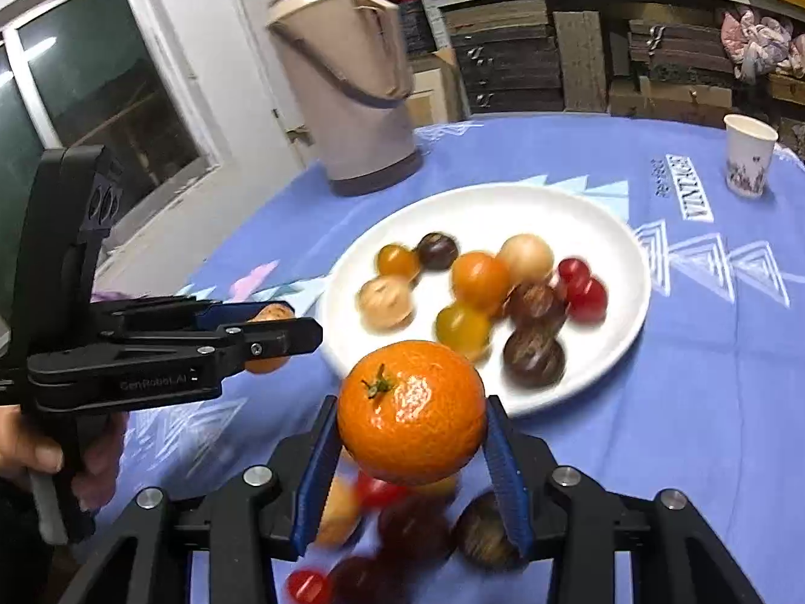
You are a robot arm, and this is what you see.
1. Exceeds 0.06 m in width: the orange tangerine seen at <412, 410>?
no
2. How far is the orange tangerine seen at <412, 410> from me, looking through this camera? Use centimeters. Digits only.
9.8
